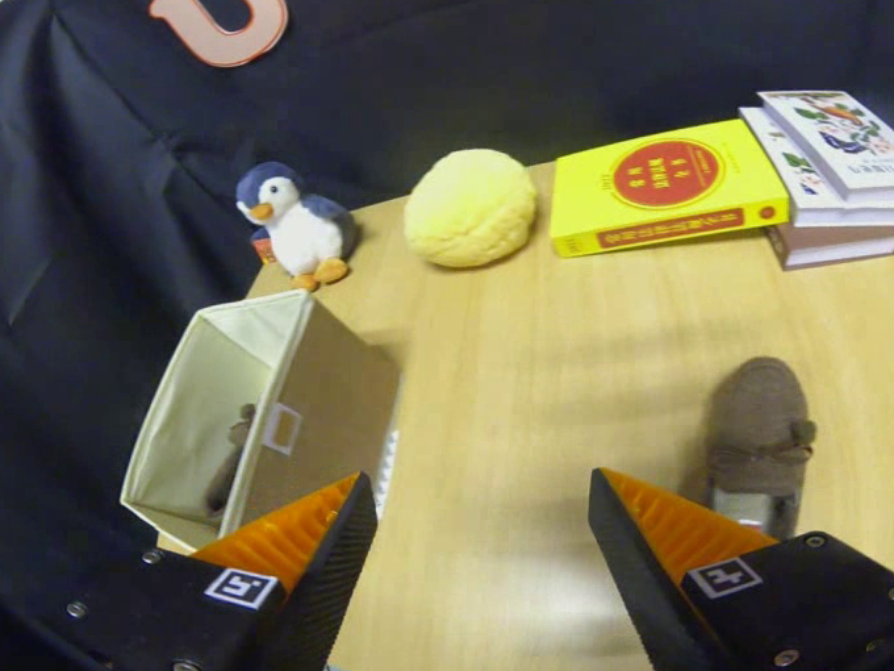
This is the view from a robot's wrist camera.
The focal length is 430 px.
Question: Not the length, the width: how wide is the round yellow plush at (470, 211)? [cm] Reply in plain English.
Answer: Side to side, the width of the round yellow plush at (470, 211) is about 14.9 centimetres.

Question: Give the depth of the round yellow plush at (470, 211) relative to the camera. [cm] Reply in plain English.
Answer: Along the camera's viewing axis, the round yellow plush at (470, 211) is 45.3 centimetres out.

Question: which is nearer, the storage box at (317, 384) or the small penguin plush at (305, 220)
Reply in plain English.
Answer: When the storage box at (317, 384) and the small penguin plush at (305, 220) are compared by distance to the camera, the closer is the storage box.

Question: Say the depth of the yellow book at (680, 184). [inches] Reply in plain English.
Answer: Along the camera's viewing axis, the yellow book at (680, 184) is 16.4 inches out.

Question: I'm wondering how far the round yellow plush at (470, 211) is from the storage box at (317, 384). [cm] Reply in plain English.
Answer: The distance from the storage box at (317, 384) to the round yellow plush at (470, 211) is 25.7 centimetres.

